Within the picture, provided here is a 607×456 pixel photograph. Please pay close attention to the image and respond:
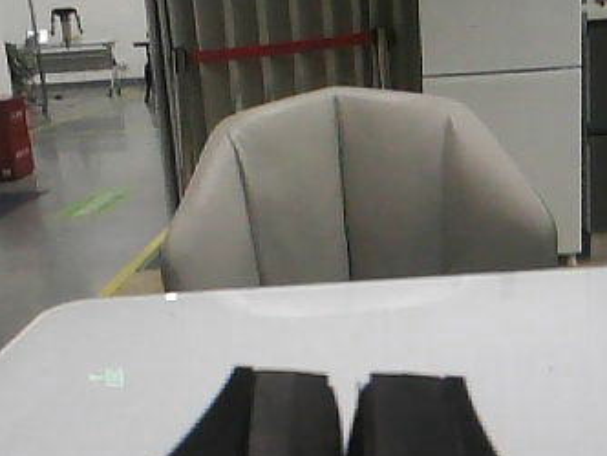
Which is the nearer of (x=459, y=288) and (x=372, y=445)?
(x=372, y=445)

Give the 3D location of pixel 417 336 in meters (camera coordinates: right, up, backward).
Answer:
(0.096, -0.091, -0.747)

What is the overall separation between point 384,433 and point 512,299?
2.421 feet

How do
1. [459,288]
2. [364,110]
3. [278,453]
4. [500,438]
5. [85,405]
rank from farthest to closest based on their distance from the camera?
[364,110] → [459,288] → [85,405] → [500,438] → [278,453]

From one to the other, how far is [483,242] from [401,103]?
221 mm

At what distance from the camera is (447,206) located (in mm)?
1137

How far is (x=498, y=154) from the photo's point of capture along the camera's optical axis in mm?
1129

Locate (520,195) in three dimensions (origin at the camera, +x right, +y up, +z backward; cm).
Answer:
(26.5, 4.0, -108.3)

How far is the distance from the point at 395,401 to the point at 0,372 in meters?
0.702

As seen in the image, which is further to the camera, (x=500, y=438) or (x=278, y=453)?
(x=500, y=438)

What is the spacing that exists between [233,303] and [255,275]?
0.254 m

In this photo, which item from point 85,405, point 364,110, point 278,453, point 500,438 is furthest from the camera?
point 364,110

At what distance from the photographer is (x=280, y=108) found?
3.877 ft

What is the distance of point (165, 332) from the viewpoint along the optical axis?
81.2 cm

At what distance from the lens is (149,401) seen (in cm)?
67.2

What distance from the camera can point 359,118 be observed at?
1183 mm

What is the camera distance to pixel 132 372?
2.393ft

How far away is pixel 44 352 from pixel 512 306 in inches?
16.29

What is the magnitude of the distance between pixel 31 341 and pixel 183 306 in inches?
5.61

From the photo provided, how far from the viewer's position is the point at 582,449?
1.780 feet

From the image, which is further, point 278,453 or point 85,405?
point 85,405

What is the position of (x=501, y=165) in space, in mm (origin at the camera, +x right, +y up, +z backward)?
(249, 78, -1112)

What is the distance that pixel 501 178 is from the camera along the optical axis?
110.0cm
